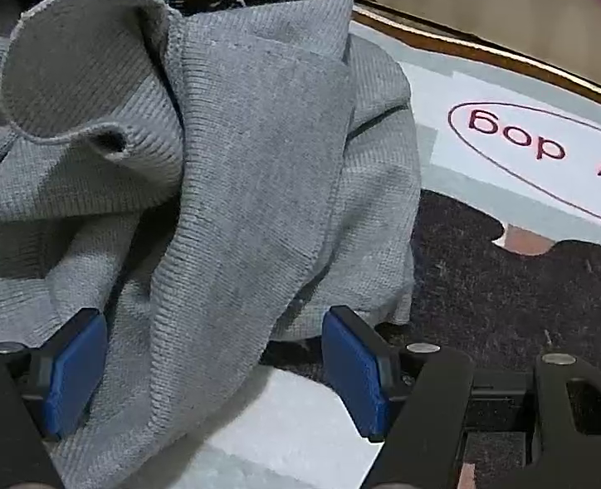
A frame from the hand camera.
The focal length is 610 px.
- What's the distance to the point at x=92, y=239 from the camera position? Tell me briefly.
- 27.0 centimeters, roughly.
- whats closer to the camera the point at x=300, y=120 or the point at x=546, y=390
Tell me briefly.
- Looks like the point at x=546, y=390.
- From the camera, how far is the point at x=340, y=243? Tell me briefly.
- Roughly 30.6 centimeters from the viewpoint.
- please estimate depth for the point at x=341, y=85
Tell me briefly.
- 31.8 centimeters or so.
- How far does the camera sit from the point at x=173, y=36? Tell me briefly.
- Looks like 27.3 centimeters.
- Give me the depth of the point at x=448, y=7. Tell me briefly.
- Roughly 50.4 centimeters from the viewpoint.
